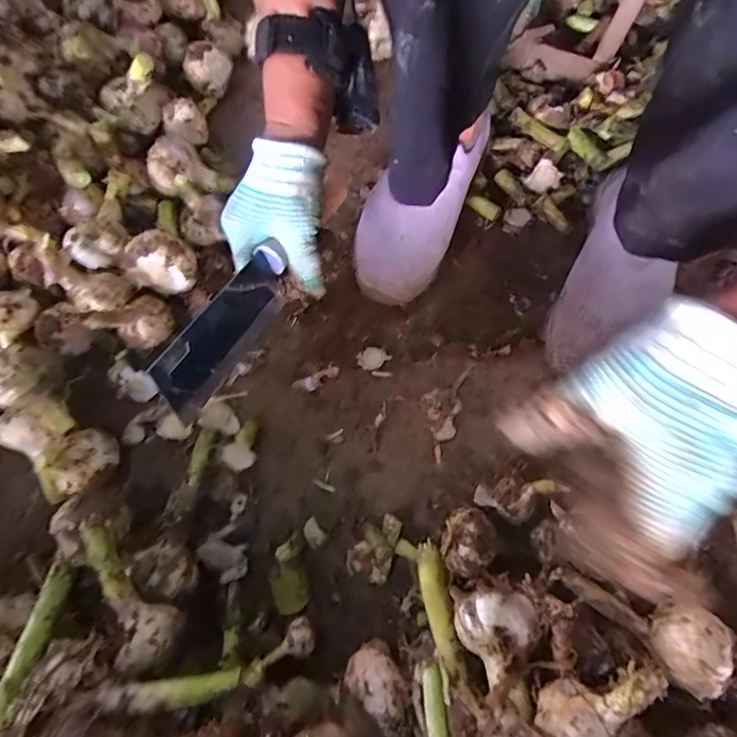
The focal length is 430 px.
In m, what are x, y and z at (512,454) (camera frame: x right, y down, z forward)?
(0.132, 0.079, 0.395)

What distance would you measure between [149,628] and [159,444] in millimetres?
150

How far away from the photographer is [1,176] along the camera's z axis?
358 mm

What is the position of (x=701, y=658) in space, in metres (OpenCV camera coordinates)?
(0.203, 0.177, 0.263)

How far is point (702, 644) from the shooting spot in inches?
10.45

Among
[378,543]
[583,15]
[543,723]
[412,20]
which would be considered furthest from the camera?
[583,15]

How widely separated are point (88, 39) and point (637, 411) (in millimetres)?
557

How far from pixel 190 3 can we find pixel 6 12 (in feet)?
0.626

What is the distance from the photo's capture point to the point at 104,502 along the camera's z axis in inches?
14.18

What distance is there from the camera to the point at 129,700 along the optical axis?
264mm

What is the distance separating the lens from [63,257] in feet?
1.189

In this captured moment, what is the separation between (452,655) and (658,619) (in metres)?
0.138

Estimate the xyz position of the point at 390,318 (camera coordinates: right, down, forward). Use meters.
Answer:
(0.023, -0.052, 0.447)

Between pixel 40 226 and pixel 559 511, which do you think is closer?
pixel 559 511

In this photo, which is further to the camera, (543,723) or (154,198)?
(154,198)

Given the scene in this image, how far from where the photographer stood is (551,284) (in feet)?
1.439

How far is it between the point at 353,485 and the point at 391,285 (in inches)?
7.61

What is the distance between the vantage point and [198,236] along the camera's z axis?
0.431 metres

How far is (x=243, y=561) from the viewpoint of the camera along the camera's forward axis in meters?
0.370

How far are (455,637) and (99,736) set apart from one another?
0.215m

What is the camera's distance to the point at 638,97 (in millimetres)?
421

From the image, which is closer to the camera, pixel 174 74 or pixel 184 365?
pixel 184 365

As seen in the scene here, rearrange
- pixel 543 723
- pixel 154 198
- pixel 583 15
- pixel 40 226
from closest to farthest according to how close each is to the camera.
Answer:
pixel 543 723 → pixel 40 226 → pixel 154 198 → pixel 583 15
